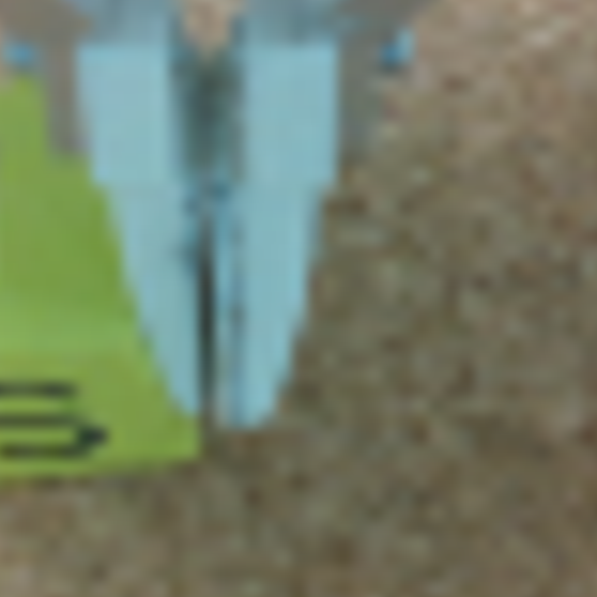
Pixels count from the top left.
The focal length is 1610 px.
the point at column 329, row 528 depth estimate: 194 millimeters.
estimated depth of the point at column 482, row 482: 196 millimeters.
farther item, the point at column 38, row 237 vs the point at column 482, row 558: The point at column 482, row 558.
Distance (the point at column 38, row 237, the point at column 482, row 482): 66 millimeters.
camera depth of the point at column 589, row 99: 220 millimeters.
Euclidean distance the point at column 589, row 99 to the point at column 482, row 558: 67 millimeters.
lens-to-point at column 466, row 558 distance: 192 millimeters.
